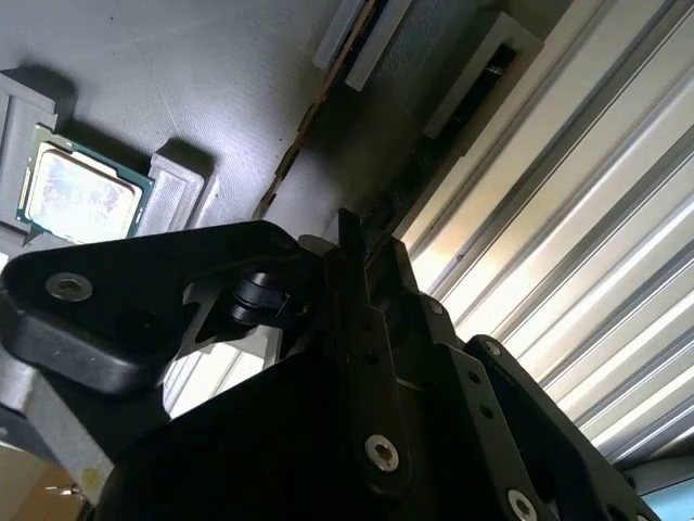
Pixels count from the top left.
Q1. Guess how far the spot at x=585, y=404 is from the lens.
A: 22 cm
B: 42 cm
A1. A

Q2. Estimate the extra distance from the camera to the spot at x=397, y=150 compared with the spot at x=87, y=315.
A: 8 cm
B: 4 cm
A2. A

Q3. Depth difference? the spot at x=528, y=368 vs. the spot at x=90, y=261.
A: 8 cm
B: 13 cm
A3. B

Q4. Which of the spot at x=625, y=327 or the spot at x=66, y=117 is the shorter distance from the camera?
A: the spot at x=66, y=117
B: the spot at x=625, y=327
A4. A

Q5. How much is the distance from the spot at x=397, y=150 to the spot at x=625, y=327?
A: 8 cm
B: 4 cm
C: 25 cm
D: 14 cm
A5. D

